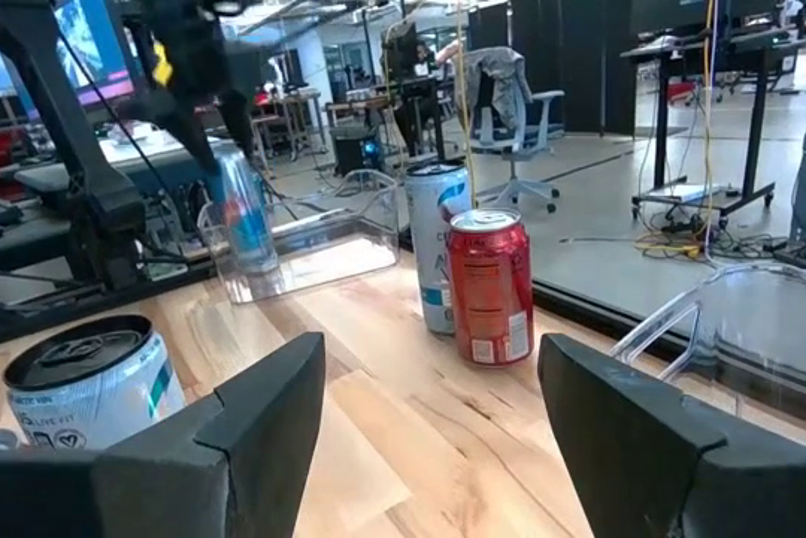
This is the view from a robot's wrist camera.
Report the distance the silver-blue can @ (91, 380) lies ahead of the fingertips along the gripper's heading. Round it.
approx. 6 centimeters

How far must the arm move sideways so the gripper is aligned with the silver-blue can @ (91, 380)? Round it.
left 12 centimeters

how much up/down does the arm need to go, in the gripper's frame, to face the silver-blue can @ (91, 380) straight on
Round it.
down 4 centimeters

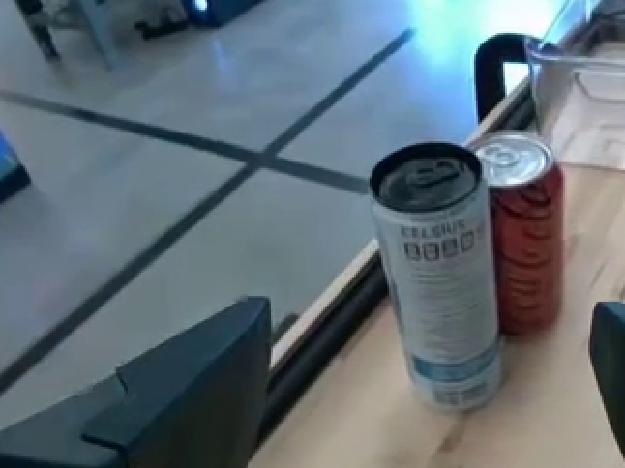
Report the distance the silver can @ (440, 279) lies ahead of the fingertips along the gripper's heading. Round it.
approx. 18 centimeters

How far must the arm move sideways so the gripper is aligned with the silver can @ (440, 279)? Round it.
right 2 centimeters

